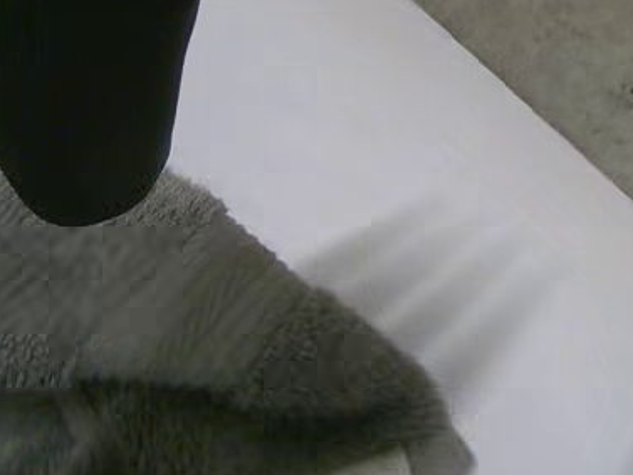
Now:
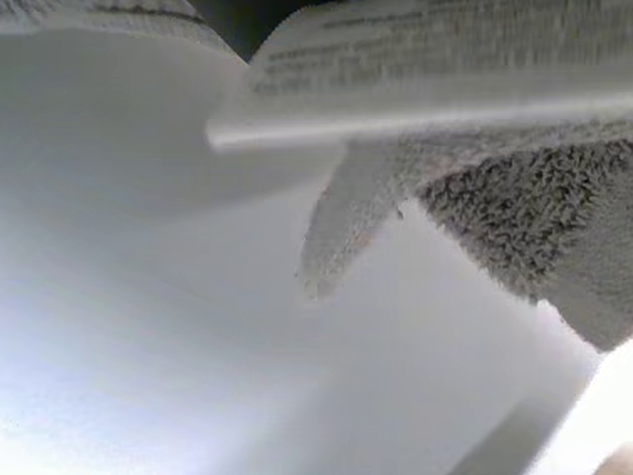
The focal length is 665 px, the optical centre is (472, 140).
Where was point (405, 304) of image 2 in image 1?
[561, 293]
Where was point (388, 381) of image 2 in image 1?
[567, 369]
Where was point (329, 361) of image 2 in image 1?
[520, 353]
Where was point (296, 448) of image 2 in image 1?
[518, 436]
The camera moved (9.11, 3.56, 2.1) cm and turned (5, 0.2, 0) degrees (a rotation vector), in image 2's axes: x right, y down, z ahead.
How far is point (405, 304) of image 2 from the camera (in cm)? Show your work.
Same point in image 1: (561, 293)
Lens distortion: small
With the camera's turn undone = (561, 293) rotated by (-5, -0.2, 0) degrees = (561, 355)
Disparity in x = 561 - 405 = 156 px
Pixels from centre = 561 - 472 = 89 px
Depth = (focal length · move right - pixels from centre · move ahead) / disparity = (665 · 9.11 - 89 · 2.1) / 156 = (6058.15 - 186.9) / 156 = 5871.25 / 156 = 37.6 cm
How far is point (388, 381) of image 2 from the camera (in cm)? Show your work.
Same point in image 1: (567, 369)
Lens distortion: small
With the camera's turn undone = (567, 369) rotated by (-5, -0.2, 0) degrees = (568, 436)
Disparity in x = 568 - 388 = 180 px
Pixels from centre = 568 - 472 = 96 px
Depth = (focal length · move right - pixels from centre · move ahead) / disparity = (665 · 9.11 - 96 · 2.1) / 180 = (6058.15 - 201.6) / 180 = 5856.55 / 180 = 32.5 cm
